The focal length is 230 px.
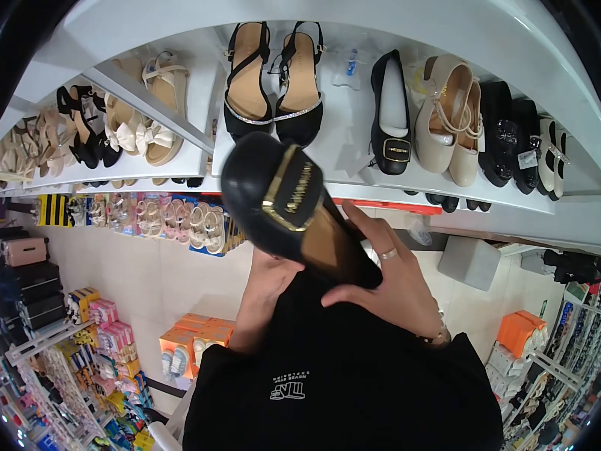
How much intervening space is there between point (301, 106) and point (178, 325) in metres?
1.557

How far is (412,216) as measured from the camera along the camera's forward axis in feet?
4.604

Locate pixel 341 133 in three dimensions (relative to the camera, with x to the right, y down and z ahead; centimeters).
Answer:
(7.8, -17.4, 40.9)

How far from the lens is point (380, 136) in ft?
1.218

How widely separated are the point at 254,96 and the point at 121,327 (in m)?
2.144

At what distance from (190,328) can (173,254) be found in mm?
556

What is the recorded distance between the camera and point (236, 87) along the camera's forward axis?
0.332 m

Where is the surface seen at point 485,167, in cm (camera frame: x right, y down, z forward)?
(42.0, -13.0, 38.9)

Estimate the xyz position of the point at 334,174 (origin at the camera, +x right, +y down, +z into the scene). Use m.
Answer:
(0.061, -0.092, 0.408)

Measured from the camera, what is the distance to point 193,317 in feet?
4.787

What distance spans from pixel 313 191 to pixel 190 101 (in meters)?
0.426

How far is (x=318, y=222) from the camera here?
0.782 ft

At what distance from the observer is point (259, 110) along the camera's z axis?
36.8 centimetres

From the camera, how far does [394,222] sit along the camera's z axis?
142.9cm

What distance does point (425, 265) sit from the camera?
1408 mm

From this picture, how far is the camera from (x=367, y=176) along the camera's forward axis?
406mm

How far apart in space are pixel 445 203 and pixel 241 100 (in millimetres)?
781

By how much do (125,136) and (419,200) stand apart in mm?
908
